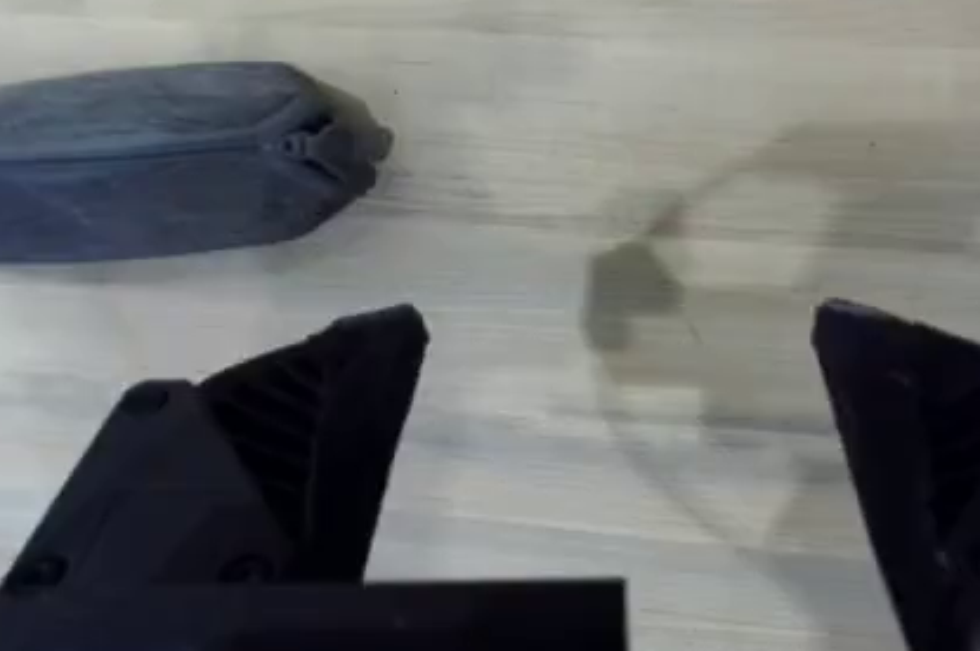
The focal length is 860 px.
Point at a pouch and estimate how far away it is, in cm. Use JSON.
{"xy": [173, 159], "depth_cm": 34.6}
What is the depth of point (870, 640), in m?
0.406
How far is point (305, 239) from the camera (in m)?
0.426
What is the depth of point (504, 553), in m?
0.425
